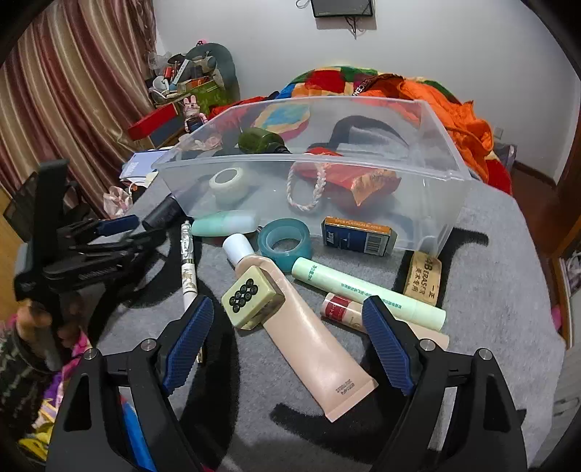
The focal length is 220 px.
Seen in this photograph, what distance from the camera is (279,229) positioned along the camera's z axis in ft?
0.576

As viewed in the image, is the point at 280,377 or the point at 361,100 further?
the point at 361,100

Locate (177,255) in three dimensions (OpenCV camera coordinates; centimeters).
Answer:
(-10.2, 1.4, 19.3)

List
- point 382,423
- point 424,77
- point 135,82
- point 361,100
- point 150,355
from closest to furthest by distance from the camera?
1. point 150,355
2. point 382,423
3. point 361,100
4. point 424,77
5. point 135,82

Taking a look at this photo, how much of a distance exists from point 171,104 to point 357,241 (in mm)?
1369

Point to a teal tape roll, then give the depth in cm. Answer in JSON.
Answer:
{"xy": [285, 241], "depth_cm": 18.3}

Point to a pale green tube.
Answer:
(367, 292)

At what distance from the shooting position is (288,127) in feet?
0.880

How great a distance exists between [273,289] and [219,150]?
0.216 meters

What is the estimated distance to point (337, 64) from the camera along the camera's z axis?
1.229m

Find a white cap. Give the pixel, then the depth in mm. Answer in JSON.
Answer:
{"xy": [238, 248], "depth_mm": 162}

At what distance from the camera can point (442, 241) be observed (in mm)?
127

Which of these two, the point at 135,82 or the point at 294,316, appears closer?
the point at 294,316

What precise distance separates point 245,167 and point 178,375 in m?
0.130

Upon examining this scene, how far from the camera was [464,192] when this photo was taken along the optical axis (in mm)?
94

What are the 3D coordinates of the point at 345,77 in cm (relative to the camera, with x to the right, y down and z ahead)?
(22.6, -62.0, 66.1)

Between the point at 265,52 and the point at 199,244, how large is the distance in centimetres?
183.2

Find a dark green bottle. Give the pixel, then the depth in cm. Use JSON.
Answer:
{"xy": [263, 142], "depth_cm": 24.5}

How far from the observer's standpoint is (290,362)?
0.115 meters

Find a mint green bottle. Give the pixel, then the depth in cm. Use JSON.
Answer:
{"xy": [225, 223], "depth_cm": 17.9}

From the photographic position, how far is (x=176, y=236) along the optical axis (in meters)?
0.213

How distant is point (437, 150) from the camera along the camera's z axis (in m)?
0.138

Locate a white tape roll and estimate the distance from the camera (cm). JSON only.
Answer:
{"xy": [231, 183], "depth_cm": 16.5}
